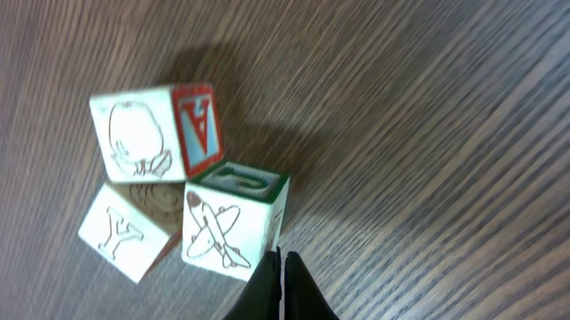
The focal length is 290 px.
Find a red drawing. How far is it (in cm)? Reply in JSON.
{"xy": [141, 156], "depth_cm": 9.2}
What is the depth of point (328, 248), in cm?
12.0
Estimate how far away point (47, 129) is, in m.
0.136
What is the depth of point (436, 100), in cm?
9.6
